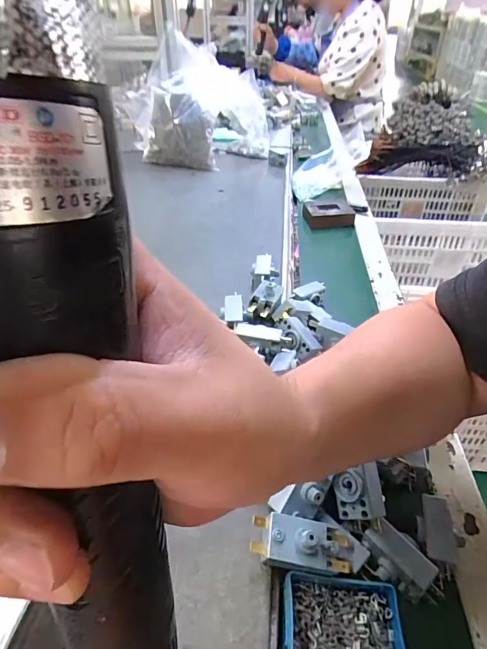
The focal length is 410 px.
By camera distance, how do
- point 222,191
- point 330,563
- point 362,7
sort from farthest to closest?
point 362,7 → point 222,191 → point 330,563

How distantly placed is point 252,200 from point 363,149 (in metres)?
0.240

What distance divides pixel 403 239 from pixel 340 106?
0.842 metres

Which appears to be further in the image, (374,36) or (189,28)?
(189,28)

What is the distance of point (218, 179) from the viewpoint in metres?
0.780

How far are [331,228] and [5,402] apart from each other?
68.7 centimetres

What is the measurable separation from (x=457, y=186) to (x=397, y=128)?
1264 millimetres

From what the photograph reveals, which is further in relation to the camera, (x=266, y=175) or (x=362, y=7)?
(x=362, y=7)

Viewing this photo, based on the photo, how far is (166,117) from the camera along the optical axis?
0.790 meters

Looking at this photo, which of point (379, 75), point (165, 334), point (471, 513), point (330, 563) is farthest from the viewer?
point (379, 75)

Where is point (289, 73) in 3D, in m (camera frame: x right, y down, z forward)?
(0.175, -0.948, 1.528)

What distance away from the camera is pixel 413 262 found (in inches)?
42.25

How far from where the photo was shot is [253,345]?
39.9 centimetres

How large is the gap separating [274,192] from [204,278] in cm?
24.5

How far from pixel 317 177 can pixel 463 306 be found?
63.5 centimetres

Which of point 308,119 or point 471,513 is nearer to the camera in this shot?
point 471,513

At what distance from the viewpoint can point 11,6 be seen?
766 millimetres

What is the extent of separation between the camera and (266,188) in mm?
771

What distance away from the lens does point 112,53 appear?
0.824m

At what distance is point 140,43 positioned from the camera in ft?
2.602

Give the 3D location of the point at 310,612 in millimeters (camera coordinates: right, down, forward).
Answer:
(43, 183, 257)

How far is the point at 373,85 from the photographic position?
1.633m

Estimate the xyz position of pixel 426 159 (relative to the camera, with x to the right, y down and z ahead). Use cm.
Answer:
(60.3, -54.4, 133.6)
